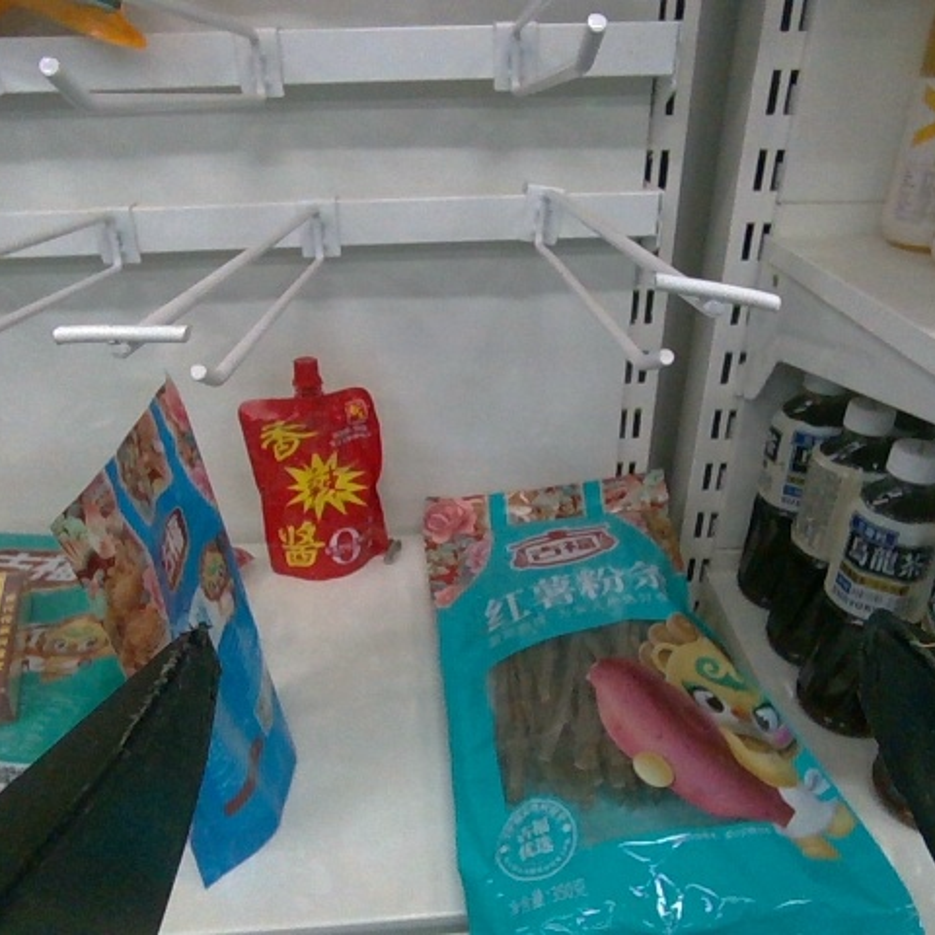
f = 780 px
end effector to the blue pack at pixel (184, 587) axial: 21.4 cm
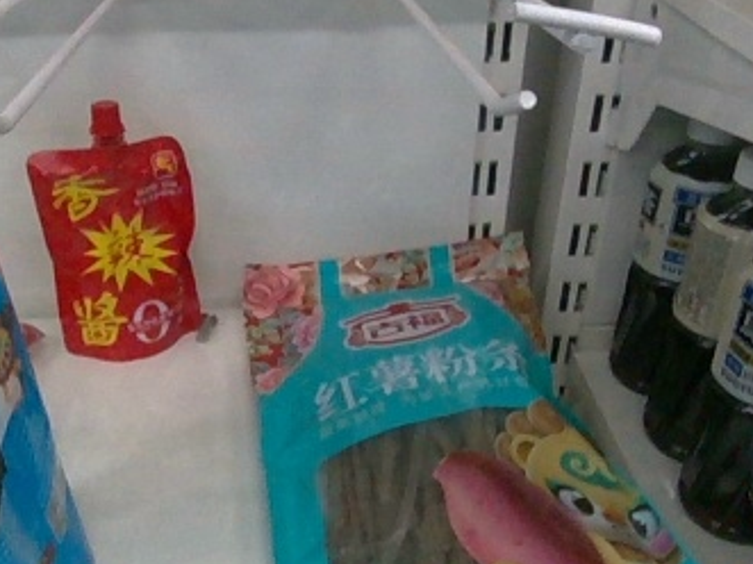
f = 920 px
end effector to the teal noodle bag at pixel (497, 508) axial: 23.1 cm
